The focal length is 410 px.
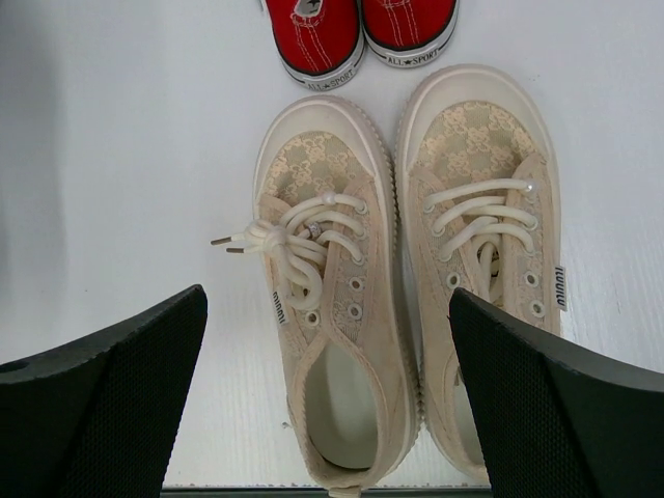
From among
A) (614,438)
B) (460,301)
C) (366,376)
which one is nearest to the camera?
(614,438)

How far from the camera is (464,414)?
0.21 meters

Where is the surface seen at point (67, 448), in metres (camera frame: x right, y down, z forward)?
(-0.048, 0.036, 0.073)

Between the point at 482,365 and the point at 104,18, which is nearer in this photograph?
the point at 482,365

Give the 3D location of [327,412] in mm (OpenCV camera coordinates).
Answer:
(-4, 94, 232)

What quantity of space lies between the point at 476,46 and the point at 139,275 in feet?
1.02

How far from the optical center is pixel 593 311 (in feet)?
0.83

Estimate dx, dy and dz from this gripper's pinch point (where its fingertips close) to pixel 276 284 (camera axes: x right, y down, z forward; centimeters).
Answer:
(-3.2, 0.4, 9.6)

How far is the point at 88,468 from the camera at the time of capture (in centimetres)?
8.0

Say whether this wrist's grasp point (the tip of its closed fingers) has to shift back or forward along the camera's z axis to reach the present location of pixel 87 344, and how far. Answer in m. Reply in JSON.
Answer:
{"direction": "back", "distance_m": 0.058}

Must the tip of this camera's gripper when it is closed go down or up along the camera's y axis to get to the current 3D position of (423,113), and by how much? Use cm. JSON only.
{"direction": "up", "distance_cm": 9.7}

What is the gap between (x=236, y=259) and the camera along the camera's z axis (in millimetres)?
314

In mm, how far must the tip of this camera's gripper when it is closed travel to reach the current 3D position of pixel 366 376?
78

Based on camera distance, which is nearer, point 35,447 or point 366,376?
point 35,447

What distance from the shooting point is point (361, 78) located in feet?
0.98

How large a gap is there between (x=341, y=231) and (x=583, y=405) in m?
0.17

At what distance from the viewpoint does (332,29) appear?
24.6 centimetres

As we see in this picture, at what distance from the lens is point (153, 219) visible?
333 mm

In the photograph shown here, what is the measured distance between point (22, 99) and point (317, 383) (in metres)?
0.38

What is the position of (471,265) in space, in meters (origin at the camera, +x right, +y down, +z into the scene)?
(0.068, 0.008, 0.200)

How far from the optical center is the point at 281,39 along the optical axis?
26.6 centimetres

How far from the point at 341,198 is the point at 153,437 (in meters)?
0.16

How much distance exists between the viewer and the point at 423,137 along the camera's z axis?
23.5cm

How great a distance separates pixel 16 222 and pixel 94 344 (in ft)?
1.20

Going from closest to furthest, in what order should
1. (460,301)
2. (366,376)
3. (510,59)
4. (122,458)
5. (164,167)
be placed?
(122,458)
(460,301)
(366,376)
(510,59)
(164,167)

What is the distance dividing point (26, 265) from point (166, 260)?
145 millimetres

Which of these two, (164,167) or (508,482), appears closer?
(508,482)
